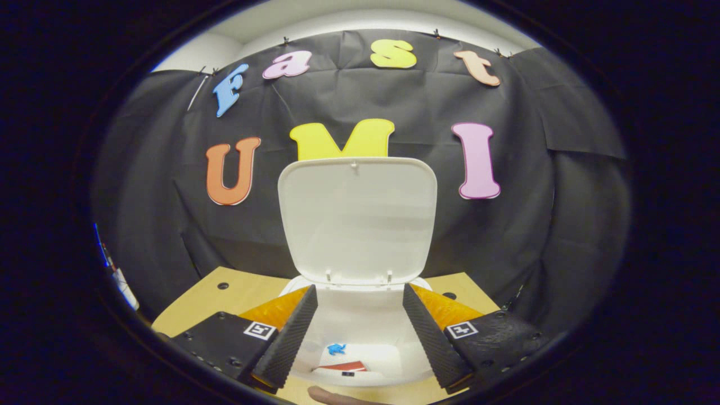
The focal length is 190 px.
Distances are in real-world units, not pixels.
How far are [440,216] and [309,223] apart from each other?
1.544ft

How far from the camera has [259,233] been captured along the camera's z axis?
599mm

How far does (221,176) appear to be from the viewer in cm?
55.7

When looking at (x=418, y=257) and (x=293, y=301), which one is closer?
(x=293, y=301)

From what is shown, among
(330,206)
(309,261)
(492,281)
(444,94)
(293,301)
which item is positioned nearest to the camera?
(293,301)

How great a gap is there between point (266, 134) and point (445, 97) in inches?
26.66

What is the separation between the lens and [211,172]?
21.71 inches

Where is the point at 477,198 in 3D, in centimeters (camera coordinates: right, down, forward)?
(40.2, -3.8, 52.2)

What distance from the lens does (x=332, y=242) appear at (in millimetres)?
226

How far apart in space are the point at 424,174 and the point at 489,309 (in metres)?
0.588

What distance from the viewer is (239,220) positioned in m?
0.588

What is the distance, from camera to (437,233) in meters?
0.571

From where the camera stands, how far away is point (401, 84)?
491mm

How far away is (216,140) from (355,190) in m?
0.770

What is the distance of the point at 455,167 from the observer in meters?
0.515

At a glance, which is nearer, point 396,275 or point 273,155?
point 396,275

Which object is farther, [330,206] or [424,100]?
[424,100]

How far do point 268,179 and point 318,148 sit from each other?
21.9 cm

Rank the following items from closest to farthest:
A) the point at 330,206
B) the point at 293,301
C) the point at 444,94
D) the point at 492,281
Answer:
1. the point at 293,301
2. the point at 330,206
3. the point at 444,94
4. the point at 492,281

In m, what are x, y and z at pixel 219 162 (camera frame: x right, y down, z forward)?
(-0.582, -0.214, 0.548)

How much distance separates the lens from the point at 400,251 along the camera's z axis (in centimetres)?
22.6

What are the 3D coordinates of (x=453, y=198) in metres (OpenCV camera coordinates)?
(0.306, -0.038, 0.535)

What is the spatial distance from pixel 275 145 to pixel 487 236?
880mm
